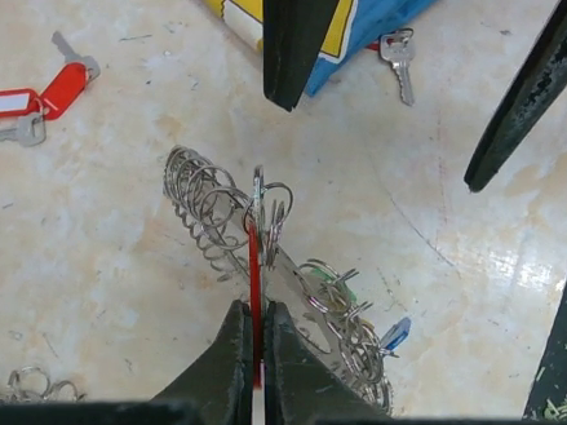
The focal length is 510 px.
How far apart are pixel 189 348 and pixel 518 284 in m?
0.207

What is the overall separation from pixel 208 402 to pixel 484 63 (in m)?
0.337

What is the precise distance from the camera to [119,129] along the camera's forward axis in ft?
1.168

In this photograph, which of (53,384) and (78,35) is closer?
(53,384)

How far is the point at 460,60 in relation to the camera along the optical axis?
35.4cm

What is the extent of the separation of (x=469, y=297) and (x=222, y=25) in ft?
0.830

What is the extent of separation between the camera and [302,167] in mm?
340

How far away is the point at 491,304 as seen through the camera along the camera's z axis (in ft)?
1.011

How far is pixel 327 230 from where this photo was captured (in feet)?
1.072

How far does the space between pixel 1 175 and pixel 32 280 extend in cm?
8.3

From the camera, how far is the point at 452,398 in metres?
0.294

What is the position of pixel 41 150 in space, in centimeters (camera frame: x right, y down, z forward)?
(-17.3, -4.4, 35.5)

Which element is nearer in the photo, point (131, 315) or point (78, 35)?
point (131, 315)

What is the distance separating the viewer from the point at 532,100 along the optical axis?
0.098 m

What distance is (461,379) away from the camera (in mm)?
297

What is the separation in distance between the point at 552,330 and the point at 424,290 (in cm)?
8.4

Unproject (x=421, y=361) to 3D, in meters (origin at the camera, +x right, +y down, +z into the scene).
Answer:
(0.083, 0.090, 0.301)

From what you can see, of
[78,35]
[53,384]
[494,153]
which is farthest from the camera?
[78,35]

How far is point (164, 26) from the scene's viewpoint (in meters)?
0.377

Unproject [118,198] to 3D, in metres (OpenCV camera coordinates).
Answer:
(-0.113, -0.010, 0.342)

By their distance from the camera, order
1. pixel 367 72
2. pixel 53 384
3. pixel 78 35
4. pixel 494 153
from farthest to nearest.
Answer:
pixel 78 35
pixel 367 72
pixel 53 384
pixel 494 153

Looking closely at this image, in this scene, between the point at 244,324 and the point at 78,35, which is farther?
the point at 78,35

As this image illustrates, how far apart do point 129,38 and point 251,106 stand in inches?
4.29
